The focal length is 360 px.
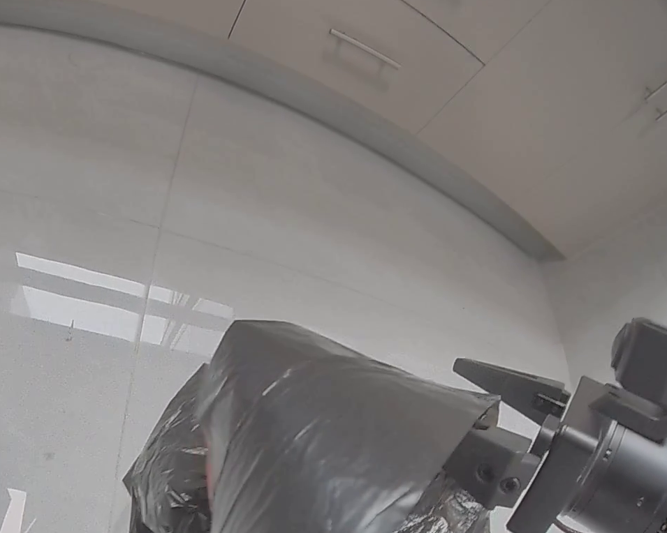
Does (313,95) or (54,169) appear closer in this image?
(54,169)

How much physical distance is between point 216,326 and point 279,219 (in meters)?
0.238

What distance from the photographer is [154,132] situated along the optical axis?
55.4 centimetres

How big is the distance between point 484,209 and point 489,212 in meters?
0.026

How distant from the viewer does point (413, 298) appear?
723mm

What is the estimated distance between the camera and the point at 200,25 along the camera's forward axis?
1.976 feet

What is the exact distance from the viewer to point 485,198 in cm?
107.3

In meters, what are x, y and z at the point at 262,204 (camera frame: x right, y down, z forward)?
(-0.115, -0.106, 0.608)

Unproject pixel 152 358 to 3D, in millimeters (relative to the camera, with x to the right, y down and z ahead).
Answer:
(-203, 100, 365)

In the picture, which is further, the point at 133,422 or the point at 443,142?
the point at 443,142

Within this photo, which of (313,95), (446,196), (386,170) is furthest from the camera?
(446,196)

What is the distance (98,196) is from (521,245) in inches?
50.46

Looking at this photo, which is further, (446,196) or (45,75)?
(446,196)

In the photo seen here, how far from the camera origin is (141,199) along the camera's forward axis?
18.51 inches

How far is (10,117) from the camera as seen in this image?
40.8 cm

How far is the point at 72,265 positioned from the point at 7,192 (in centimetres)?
15.0

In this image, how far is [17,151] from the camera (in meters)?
0.389

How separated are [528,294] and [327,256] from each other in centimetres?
82.1

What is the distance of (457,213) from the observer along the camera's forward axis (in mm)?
1080

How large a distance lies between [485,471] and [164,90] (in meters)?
0.756

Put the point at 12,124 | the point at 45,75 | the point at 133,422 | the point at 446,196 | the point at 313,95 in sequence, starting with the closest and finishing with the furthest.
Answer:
1. the point at 133,422
2. the point at 12,124
3. the point at 45,75
4. the point at 313,95
5. the point at 446,196

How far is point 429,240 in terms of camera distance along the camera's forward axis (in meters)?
0.883

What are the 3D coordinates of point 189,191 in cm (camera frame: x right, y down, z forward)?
(-21.2, -12.2, 53.0)
